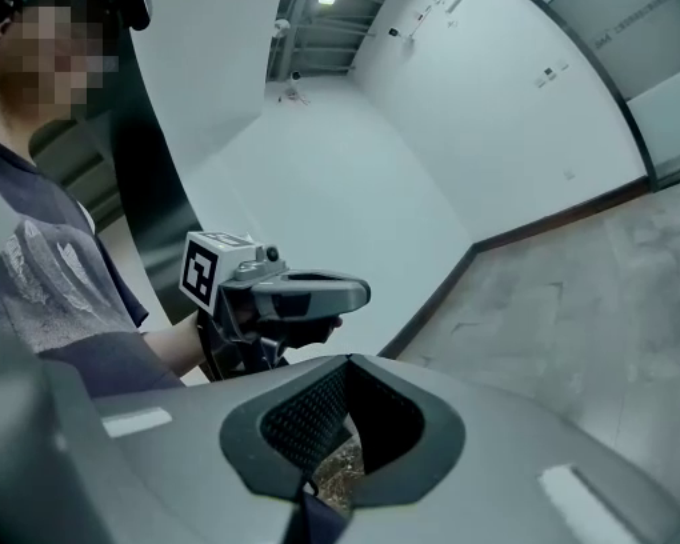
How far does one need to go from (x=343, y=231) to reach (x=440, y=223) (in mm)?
1274

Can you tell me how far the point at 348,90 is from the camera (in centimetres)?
218.9

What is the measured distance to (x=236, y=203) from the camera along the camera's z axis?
58.31 inches

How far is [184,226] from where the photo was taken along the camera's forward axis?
1058 mm

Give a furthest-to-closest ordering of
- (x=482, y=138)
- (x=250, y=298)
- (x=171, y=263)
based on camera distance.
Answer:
(x=482, y=138) → (x=171, y=263) → (x=250, y=298)

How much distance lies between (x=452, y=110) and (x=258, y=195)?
7.205 feet

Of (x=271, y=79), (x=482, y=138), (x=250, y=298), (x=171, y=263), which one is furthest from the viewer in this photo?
(x=271, y=79)

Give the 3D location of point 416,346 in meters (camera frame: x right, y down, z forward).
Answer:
(0.673, 0.667, 1.680)

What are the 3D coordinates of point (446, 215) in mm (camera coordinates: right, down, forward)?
(1322, -697, 2260)

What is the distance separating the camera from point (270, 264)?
22.7 centimetres

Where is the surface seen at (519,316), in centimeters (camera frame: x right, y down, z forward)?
(121.6, 33.0, 108.4)

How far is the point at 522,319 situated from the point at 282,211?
1968 millimetres

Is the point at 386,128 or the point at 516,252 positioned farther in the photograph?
the point at 386,128

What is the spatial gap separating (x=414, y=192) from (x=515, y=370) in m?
1.980

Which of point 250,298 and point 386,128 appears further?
point 386,128

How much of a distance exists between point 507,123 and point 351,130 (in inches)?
66.06

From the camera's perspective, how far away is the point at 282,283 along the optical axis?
190 millimetres

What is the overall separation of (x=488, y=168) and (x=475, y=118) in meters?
0.558

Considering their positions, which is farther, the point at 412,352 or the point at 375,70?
the point at 375,70

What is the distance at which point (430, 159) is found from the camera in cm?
217.9

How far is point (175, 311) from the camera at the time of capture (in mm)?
983

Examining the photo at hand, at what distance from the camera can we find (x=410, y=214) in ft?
6.763

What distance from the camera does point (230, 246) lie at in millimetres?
190
